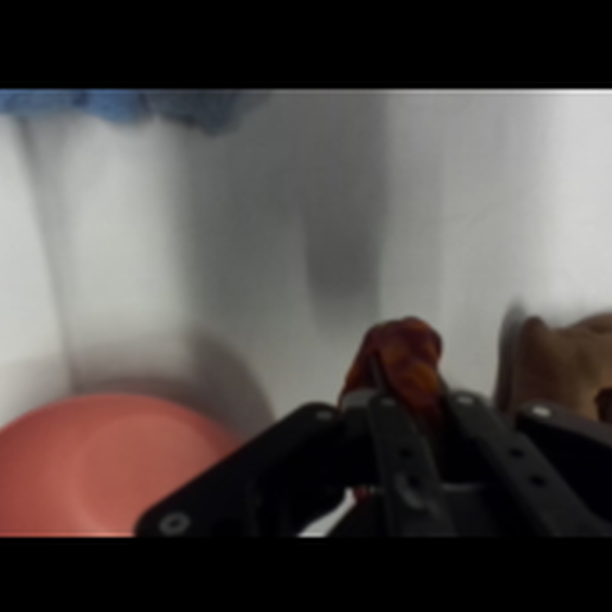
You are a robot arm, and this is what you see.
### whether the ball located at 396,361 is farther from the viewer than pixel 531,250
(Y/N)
N

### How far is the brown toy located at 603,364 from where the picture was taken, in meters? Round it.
0.25m

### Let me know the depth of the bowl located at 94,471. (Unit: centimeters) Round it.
28cm

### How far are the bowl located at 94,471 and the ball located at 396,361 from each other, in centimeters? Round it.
24cm

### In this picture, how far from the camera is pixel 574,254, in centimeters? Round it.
28cm

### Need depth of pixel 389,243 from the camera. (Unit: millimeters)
271mm

